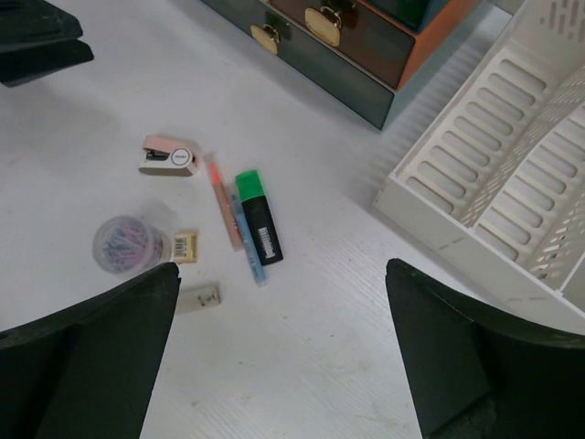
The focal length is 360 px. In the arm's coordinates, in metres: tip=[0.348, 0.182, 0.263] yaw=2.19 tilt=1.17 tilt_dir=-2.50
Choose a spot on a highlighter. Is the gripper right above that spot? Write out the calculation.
Highlighter: pixel (254, 203)
Going straight down, the gripper lands at: (300, 307)
Gap right in the image ≈ -0.048 m
Gap up in the image ≈ 0.109 m
Image right, in the arm's axes = (cos(yaw), sin(yaw)) = (cos(2.19), sin(2.19)) = (-0.580, 0.814)
Image up, in the arm's axes = (-sin(yaw), cos(yaw)) = (-0.814, -0.580)
Move = gap right × image right + gap up × image up = -0.048 × (-0.580, 0.814) + 0.109 × (-0.814, -0.580) = (-0.061, -0.102) m
Target = tip + move = (0.348, 0.182) + (-0.061, -0.102) = (0.287, 0.080) m
Length of the move = √((-0.061)² + (-0.102)²) = 0.119 m
Lined up (within 0.02 m)? 0.119 ≥ 0.02, so no
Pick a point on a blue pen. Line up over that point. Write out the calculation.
Blue pen: pixel (257, 267)
Going straight down, the gripper lands at: (300, 307)
Gap right in the image ≈ -0.044 m
Gap up in the image ≈ 0.041 m
Image right, in the arm's axes = (cos(yaw), sin(yaw)) = (cos(2.19), sin(2.19)) = (-0.580, 0.814)
Image up, in the arm's axes = (-sin(yaw), cos(yaw)) = (-0.814, -0.580)
Move = gap right × image right + gap up × image up = -0.044 × (-0.580, 0.814) + 0.041 × (-0.814, -0.580) = (-0.008, -0.060) m
Target = tip + move = (0.348, 0.182) + (-0.008, -0.060) = (0.340, 0.122) m
Length of the move = √((-0.008)² + (-0.060)²) = 0.061 m
Lined up already (within 0.02 m)? 0.061 ≥ 0.02, so no
